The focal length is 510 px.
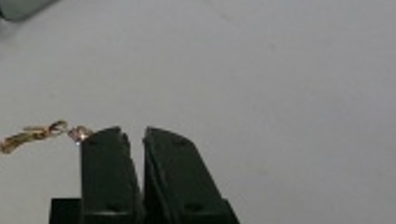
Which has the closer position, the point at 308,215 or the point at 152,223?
the point at 152,223

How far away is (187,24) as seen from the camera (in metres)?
0.274

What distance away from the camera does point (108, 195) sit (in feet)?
0.264

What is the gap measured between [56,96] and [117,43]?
0.152ft

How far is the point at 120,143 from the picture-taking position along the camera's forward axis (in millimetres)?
102

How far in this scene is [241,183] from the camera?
0.209m

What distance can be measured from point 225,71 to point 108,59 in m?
0.058

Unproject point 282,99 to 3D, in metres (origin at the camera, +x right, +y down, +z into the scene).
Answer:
(0.036, -0.005, 0.240)

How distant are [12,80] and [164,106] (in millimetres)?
78

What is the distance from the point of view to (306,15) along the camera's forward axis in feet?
0.918

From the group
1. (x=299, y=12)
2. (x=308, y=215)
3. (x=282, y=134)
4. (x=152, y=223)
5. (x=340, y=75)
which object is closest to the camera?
(x=152, y=223)

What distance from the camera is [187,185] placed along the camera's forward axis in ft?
0.276

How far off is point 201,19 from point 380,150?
11.0 centimetres

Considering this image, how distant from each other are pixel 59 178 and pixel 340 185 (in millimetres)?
112

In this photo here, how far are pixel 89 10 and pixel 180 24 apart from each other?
0.172 ft

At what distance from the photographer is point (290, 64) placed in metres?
0.255

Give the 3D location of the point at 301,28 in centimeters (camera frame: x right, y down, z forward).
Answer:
(5.0, -4.1, 27.3)

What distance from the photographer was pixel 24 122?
0.226 meters

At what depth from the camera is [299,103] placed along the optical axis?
0.238m

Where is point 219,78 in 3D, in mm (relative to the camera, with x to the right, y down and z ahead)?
(9, -16, 248)

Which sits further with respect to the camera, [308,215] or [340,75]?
[340,75]

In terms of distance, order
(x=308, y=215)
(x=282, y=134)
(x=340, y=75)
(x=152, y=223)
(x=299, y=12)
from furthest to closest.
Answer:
1. (x=299, y=12)
2. (x=340, y=75)
3. (x=282, y=134)
4. (x=308, y=215)
5. (x=152, y=223)
